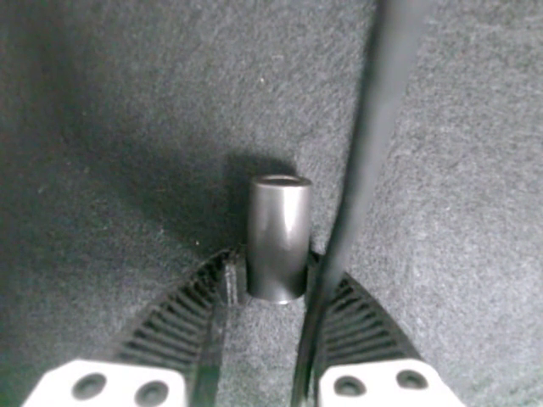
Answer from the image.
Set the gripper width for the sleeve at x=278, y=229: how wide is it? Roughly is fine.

2 centimetres

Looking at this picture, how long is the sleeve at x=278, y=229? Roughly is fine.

4 centimetres

